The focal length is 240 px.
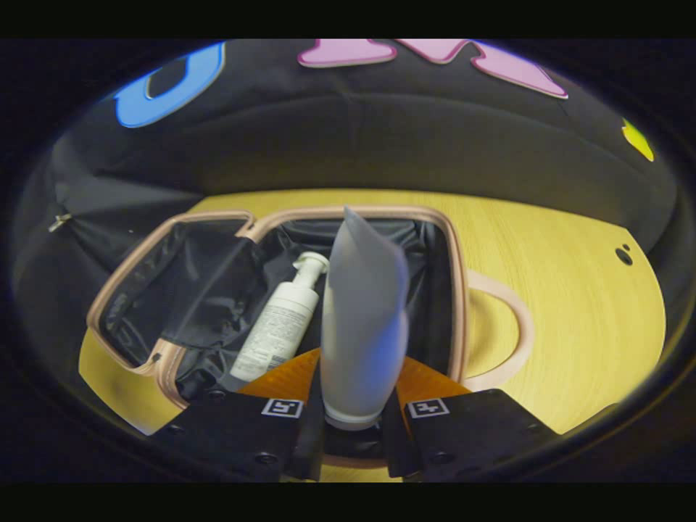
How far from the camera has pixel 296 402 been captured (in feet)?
0.231

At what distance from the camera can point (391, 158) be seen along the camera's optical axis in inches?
12.96

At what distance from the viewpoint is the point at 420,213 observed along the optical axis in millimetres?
250

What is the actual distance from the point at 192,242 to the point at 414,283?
304 mm

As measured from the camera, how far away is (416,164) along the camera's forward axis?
331 mm

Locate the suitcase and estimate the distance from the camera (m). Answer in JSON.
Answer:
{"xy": [458, 304], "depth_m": 0.155}

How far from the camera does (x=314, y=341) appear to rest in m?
0.216

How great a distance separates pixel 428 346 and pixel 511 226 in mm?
281

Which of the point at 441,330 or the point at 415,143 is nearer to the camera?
the point at 441,330

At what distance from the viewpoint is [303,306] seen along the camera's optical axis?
22.4cm

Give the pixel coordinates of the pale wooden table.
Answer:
[573, 289]

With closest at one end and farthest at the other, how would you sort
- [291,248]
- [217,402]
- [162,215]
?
[217,402]
[291,248]
[162,215]

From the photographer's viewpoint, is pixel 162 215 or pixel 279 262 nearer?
pixel 279 262

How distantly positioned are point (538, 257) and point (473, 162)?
0.194 meters

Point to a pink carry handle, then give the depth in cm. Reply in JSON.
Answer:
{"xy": [522, 326], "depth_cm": 14.2}

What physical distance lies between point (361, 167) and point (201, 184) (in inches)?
14.22

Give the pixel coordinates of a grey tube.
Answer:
(362, 319)

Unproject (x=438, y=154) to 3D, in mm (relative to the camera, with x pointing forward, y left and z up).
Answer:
(300, -139, 189)

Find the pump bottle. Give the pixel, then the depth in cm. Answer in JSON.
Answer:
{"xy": [280, 326], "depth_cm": 19.9}

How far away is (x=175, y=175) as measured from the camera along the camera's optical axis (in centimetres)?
37.7

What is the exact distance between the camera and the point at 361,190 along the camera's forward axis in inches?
16.28

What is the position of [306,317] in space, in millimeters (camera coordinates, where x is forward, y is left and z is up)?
(220, 42, -64)
